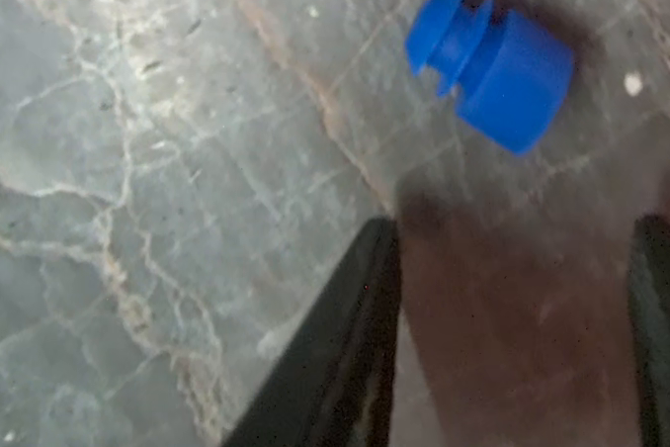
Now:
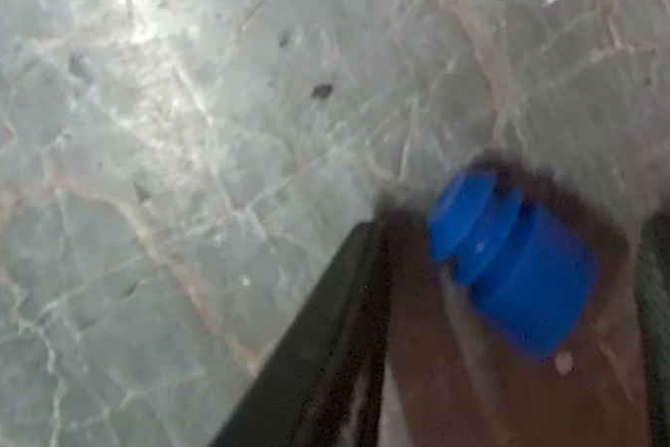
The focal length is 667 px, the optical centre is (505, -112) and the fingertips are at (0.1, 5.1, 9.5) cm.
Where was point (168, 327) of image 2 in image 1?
[236, 64]
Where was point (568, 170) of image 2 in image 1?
out of view
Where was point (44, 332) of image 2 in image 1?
[108, 74]
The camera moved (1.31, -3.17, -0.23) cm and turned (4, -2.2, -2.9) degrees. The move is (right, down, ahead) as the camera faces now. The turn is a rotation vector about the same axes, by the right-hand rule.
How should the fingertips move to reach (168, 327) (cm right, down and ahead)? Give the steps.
Same point in image 1: (236, 64)
Lens distortion: small
With the camera's turn undone = (236, 64) rotated by (-4, 2.2, 2.9) degrees = (251, 98)
Disparity in y = 98 - 327 = -229 px
Pixels from centre = 98 - (-112) = 210 px
Depth = (focal length · move down - pixels from centre · move ahead) / disparity = (667 · (-3.17) - 210 · (-0.23)) / (-229) = (-2114.39 - (-48.3)) / (-229) = -2066.09 / (-229) = 9.0 cm
Right of the camera ≈ -4.6 cm
Down from the camera ≈ 5.5 cm
From the fingertips = (right, down, depth) - fingertips = (-4.6, 5.5, 9.0) - (0.1, 5.1, 9.5) = (-4.7, 0.4, -0.5) cm
If I closed now, would that point be between the fingertips? maybe
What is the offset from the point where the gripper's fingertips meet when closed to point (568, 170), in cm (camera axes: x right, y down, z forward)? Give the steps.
Same point in image 1: out of view, so can't triangulate
Depth by eye ≈ 10.0 cm
Right of the camera ≈ 0.9 cm
Down from the camera ≈ 3.9 cm
From the fingertips = (right, down, depth) - fingertips = (0.9, 3.9, 10.0) - (0.1, 5.1, 9.5) = (0.8, -1.2, 0.5) cm
If I closed now, would that point be between the fingertips? maybe
